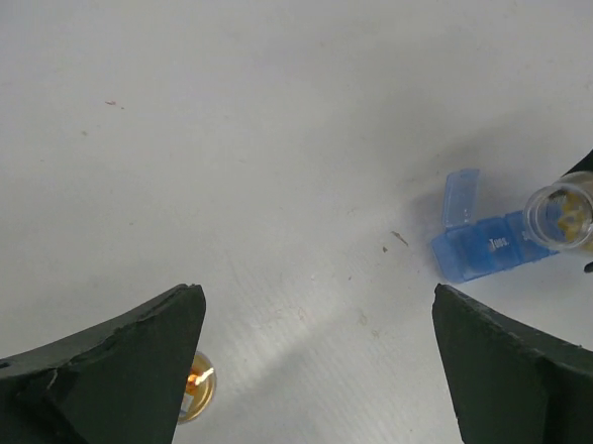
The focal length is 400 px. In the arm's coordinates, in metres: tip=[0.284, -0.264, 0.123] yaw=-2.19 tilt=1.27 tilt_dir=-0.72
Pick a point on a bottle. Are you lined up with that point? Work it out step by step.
Bottle: at (585, 214)
Where the gripper would land if it went straight down: (267, 334)
Error right in the image ~ 0.154 m
Error up in the image ~ 0.057 m
Image right, in the arm's axes = (cos(yaw), sin(yaw)) = (cos(-2.19), sin(-2.19)) = (-0.580, -0.814)
Image up, in the arm's axes = (-sin(yaw), cos(yaw)) = (0.814, -0.580)
Move = error right * image right + error up * image up = 0.154 * (-0.580, -0.814) + 0.057 * (0.814, -0.580) = (-0.043, -0.158) m
Goal = tip + move = (0.284, -0.264) + (-0.043, -0.158) = (0.241, -0.422) m
Length of the move = sqrt((-0.043)**2 + (-0.158)**2) = 0.164 m
Lined up (within 0.02 m)? 0.164 >= 0.02, so no
